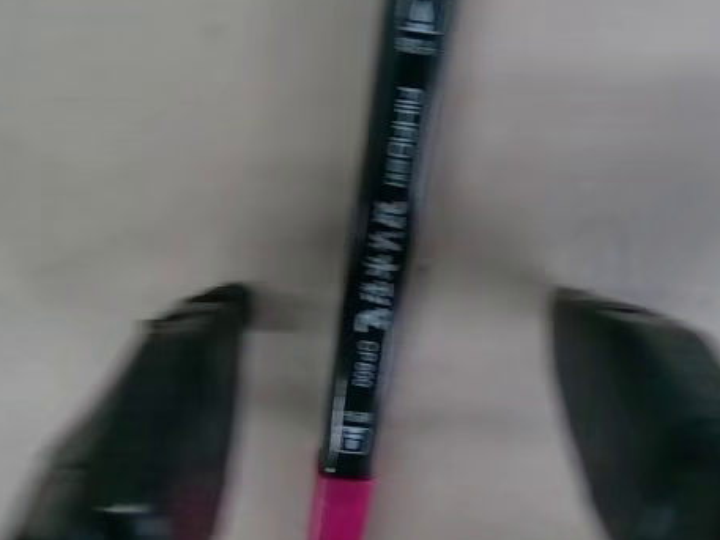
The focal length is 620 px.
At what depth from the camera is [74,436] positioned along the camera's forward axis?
6.7 centimetres

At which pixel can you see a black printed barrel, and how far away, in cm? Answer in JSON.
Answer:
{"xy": [383, 258], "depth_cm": 9.0}

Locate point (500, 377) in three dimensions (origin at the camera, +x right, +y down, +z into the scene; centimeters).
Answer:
(2.3, 1.8, 10.5)

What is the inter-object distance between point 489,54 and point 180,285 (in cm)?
5.7

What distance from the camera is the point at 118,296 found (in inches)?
3.78

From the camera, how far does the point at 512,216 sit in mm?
95

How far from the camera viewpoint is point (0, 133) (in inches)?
3.40

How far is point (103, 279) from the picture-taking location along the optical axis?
0.311ft

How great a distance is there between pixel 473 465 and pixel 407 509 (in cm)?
1.5

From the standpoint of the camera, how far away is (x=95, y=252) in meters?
0.093

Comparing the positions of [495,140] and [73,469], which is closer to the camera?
[73,469]

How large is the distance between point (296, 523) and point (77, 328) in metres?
0.052

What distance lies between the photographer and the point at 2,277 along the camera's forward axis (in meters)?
0.094

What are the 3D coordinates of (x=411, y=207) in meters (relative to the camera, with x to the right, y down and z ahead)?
(0.007, -0.009, 0.088)

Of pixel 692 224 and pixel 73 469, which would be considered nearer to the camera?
pixel 73 469

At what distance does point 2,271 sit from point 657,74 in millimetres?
102

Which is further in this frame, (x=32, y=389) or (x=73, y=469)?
(x=32, y=389)

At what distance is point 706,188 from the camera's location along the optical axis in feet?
0.313
